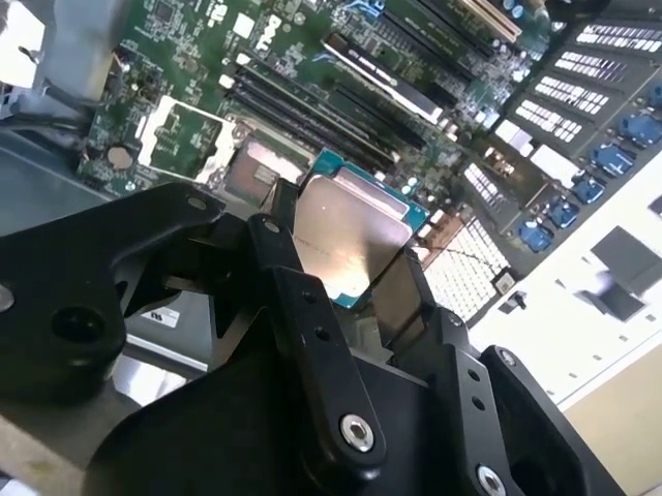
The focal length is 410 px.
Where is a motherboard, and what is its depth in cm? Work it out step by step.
Location: (231, 92)
Edge pixels: (106, 97), (503, 104)
Apparent size = sqrt((503 - 106)^2 + (104 - 97)^2) = 397 px
Physical size ≈ 32.4 cm
Depth = focal length * physical size / apparent size = 410 * 32.4 / 397 = 33.5 cm
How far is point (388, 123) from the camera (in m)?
0.334
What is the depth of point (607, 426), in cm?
204.6
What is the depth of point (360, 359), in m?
0.087
